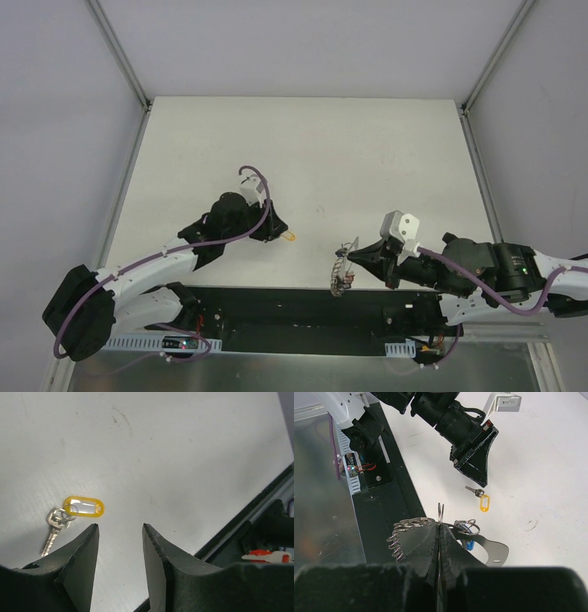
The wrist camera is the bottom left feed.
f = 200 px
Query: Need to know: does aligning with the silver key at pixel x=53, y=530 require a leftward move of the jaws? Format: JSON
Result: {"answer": true}
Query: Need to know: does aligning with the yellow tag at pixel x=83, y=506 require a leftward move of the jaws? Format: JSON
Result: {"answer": true}
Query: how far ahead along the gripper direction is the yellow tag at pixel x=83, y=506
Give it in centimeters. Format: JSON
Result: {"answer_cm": 6.6}
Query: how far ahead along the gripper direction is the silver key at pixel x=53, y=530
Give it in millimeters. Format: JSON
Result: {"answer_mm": 35}
